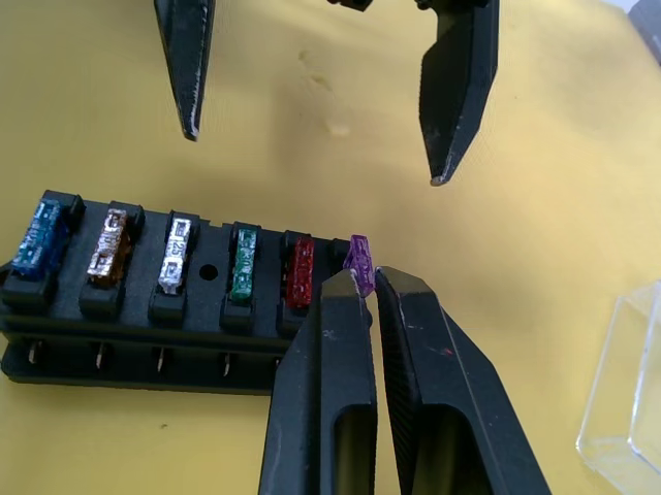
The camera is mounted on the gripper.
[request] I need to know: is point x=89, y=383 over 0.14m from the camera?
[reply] nope
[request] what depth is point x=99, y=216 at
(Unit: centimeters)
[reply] approx. 11.3cm
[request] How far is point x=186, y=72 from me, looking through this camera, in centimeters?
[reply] approx. 10.3cm
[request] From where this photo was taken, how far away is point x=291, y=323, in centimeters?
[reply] approx. 10.7cm
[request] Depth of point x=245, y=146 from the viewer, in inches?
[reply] approx. 6.7in
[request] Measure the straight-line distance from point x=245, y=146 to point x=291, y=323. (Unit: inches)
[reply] approx. 3.6in
